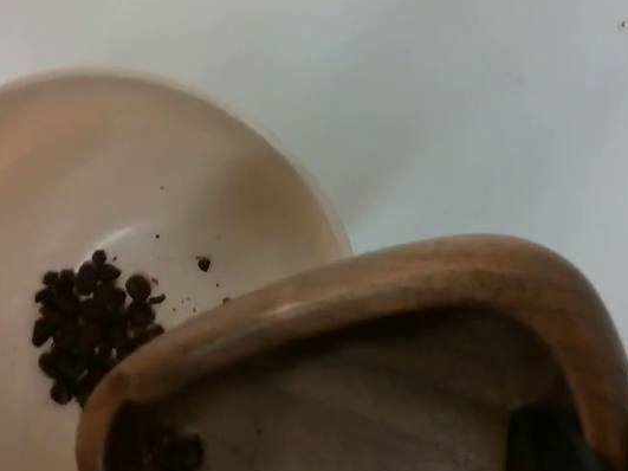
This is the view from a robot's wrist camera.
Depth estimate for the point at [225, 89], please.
Depth: 0.370 m.
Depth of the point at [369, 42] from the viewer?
0.376 m or so.
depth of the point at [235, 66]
That's 0.371 m.
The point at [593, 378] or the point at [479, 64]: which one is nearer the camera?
Looks like the point at [593, 378].
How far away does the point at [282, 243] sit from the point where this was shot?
I'd say 0.344 m.
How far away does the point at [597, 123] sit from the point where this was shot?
That's 0.380 m.
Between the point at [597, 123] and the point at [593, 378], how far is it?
That's roughly 0.291 m.
